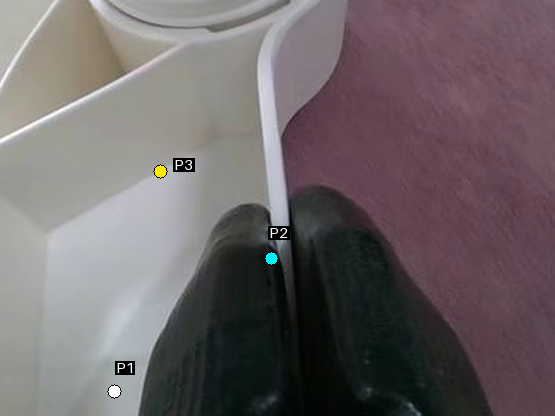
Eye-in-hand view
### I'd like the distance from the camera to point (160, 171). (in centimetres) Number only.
15.5

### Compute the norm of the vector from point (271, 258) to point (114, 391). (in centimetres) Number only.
8.1

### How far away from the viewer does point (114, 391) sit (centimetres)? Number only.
13.5

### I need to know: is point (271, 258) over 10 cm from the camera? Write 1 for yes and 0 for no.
0

